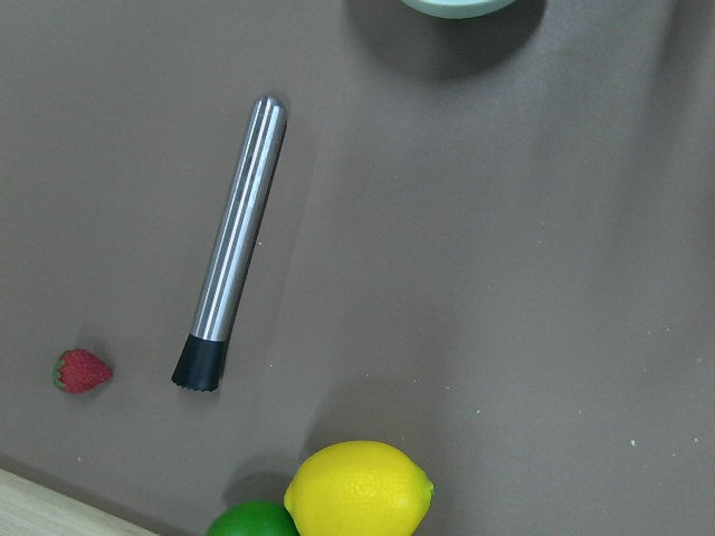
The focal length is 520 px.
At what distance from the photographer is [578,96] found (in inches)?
13.23

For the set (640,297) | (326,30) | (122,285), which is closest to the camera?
(640,297)

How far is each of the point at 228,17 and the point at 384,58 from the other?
0.121 m

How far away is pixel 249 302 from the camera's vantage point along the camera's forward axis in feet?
1.219

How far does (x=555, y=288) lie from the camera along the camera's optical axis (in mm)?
336

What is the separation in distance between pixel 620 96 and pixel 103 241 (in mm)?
379

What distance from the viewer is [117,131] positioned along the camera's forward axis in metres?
0.392

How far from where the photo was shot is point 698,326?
1.055 ft

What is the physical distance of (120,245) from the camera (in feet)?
1.279

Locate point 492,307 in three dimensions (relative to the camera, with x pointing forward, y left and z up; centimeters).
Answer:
(34.3, -8.8, -2.7)

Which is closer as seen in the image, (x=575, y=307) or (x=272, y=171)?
(x=575, y=307)

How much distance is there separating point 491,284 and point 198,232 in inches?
8.34

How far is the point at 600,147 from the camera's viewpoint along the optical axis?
1.093 feet

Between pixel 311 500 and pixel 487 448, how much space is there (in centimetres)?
12.1

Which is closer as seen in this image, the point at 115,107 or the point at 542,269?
the point at 542,269

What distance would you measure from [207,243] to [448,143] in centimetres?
18.6

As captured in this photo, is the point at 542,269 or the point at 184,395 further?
the point at 184,395

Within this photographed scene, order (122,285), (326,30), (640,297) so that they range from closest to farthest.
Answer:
1. (640,297)
2. (326,30)
3. (122,285)

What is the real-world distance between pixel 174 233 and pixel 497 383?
253mm

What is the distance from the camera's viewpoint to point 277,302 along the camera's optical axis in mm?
368

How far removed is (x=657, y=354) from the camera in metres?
0.325

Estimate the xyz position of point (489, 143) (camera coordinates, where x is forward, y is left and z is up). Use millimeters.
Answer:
(345, -87, 82)

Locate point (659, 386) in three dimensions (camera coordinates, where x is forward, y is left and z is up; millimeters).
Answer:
(325, -190, -76)
